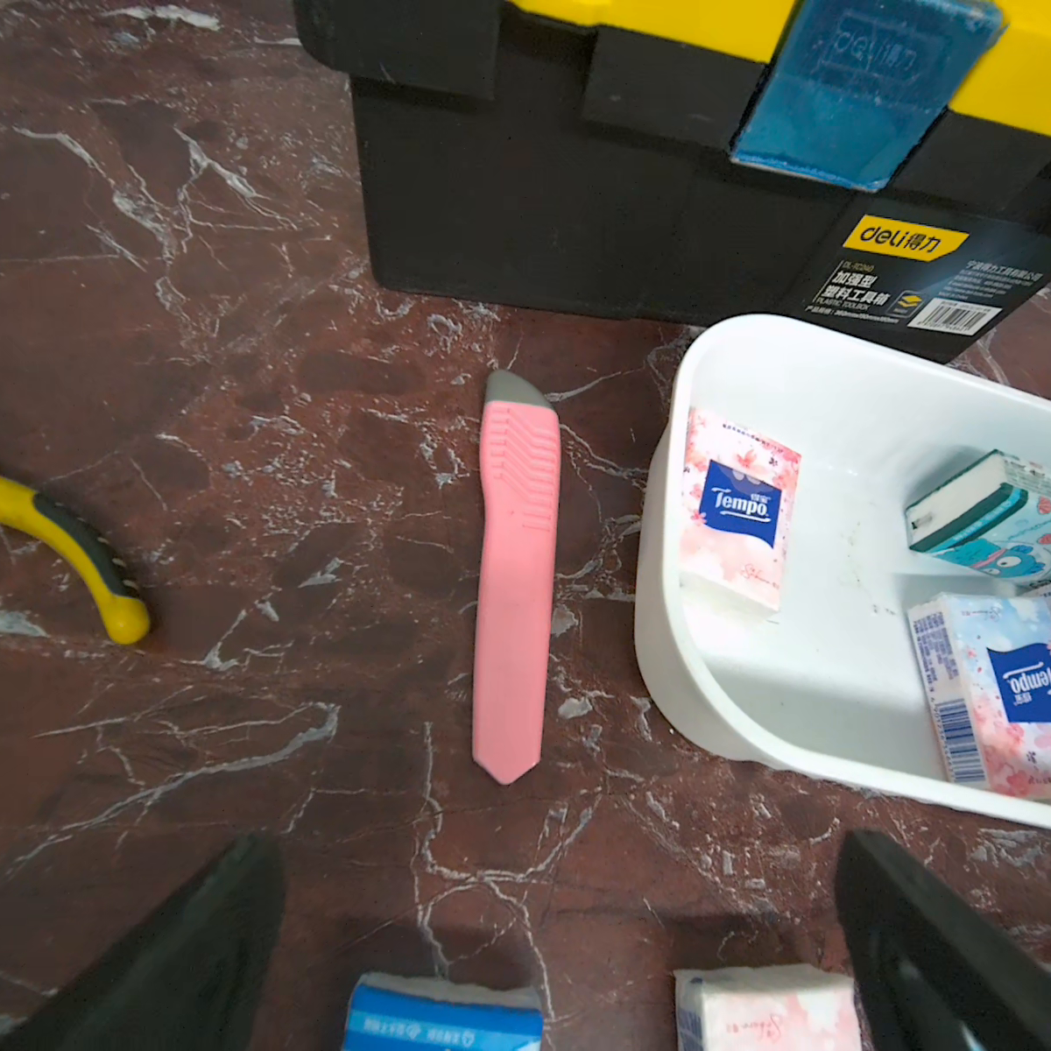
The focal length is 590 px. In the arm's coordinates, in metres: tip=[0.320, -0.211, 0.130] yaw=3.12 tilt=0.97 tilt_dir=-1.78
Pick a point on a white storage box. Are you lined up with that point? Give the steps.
White storage box: at (796, 687)
Where the gripper would land if it went straight down: (466, 851)
Gap right in the image ≈ 0.131 m
Gap up in the image ≈ 0.056 m
Image right, in the arm's axes = (cos(yaw), sin(yaw)) = (cos(3.12), sin(3.12)) = (-1.000, 0.022)
Image up, in the arm's axes = (-sin(yaw), cos(yaw)) = (-0.022, -1.000)
Move = gap right * image right + gap up * image up = 0.131 * (-1.000, 0.022) + 0.056 * (-0.022, -1.000) = (-0.132, -0.053) m
New position = tip + move = (0.320, -0.211) + (-0.132, -0.053) = (0.188, -0.264) m
Length of the move = sqrt((-0.132)^2 + (-0.053)^2) = 0.142 m
Lined up (within 0.02 m)? 0.142 >= 0.02, so no
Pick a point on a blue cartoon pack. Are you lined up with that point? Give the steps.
Blue cartoon pack: at (1012, 519)
Where the gripper would land if it went straight down: (466, 851)
Gap right in the image ≈ 0.217 m
Gap up in the image ≈ 0.117 m
Image right, in the arm's axes = (cos(yaw), sin(yaw)) = (cos(3.12), sin(3.12)) = (-1.000, 0.022)
Image up, in the arm's axes = (-sin(yaw), cos(yaw)) = (-0.022, -1.000)
Move = gap right * image right + gap up * image up = 0.217 * (-1.000, 0.022) + 0.117 * (-0.022, -1.000) = (-0.220, -0.112) m
New position = tip + move = (0.320, -0.211) + (-0.220, -0.112) = (0.100, -0.323) m
Length of the move = sqrt((-0.220)^2 + (-0.112)^2) = 0.247 m
Lined up (within 0.02 m)? 0.247 >= 0.02, so no
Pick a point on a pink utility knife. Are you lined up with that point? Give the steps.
Pink utility knife: at (521, 425)
Where the gripper would land if it went straight down: (466, 851)
Gap right in the image ≈ 0.010 m
Gap up in the image ≈ 0.150 m
Image right, in the arm's axes = (cos(yaw), sin(yaw)) = (cos(3.12), sin(3.12)) = (-1.000, 0.022)
Image up, in the arm's axes = (-sin(yaw), cos(yaw)) = (-0.022, -1.000)
Move = gap right * image right + gap up * image up = 0.010 * (-1.000, 0.022) + 0.150 * (-0.022, -1.000) = (-0.013, -0.150) m
New position = tip + move = (0.320, -0.211) + (-0.013, -0.150) = (0.307, -0.361) m
Length of the move = sqrt((-0.013)^2 + (-0.150)^2) = 0.151 m
Lined up (within 0.02 m)? 0.151 >= 0.02, so no
